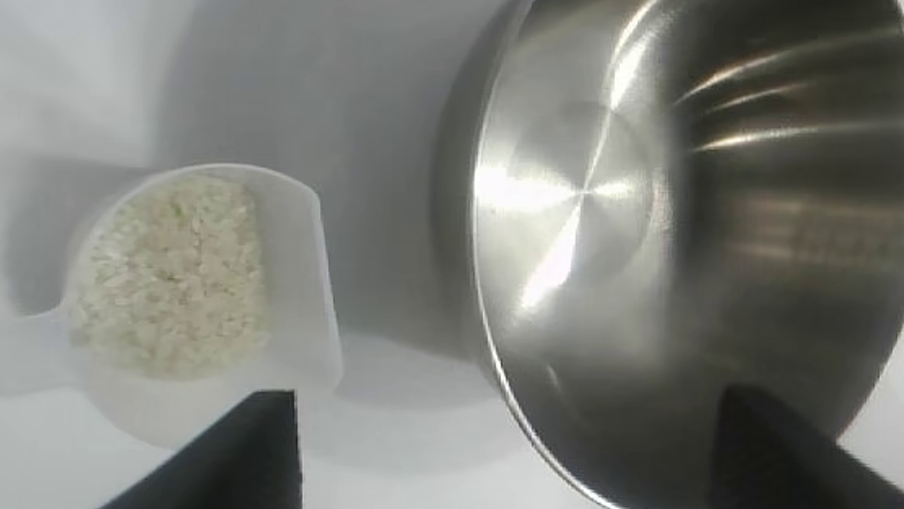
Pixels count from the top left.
Estimate the camera's range to the scoop. Spell it out.
Answer: Twenty-five centimetres
How far away from the viewer does the rice sit? Spell it out.
Answer: Twenty-three centimetres
What's the actual width across the rice? Spell it out.
Answer: Five centimetres
